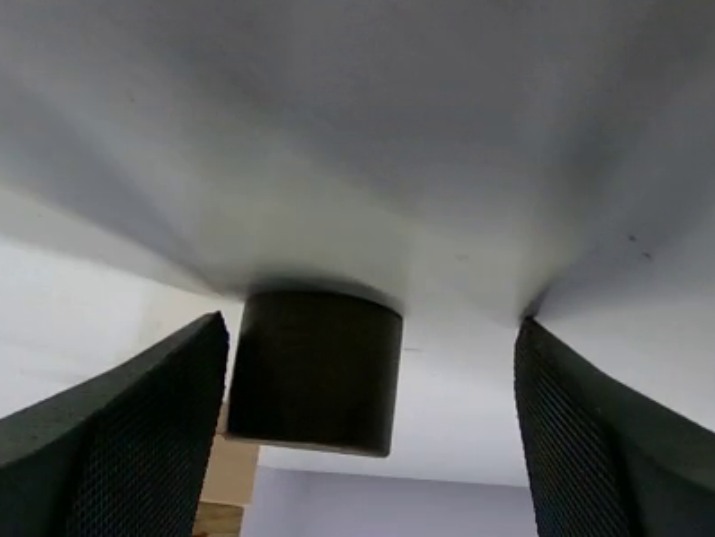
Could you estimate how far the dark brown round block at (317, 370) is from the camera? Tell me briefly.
The depth is 0.143 metres.
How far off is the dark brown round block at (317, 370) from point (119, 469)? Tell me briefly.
Around 0.054 metres.
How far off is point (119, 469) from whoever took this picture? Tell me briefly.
It's 0.095 metres away.
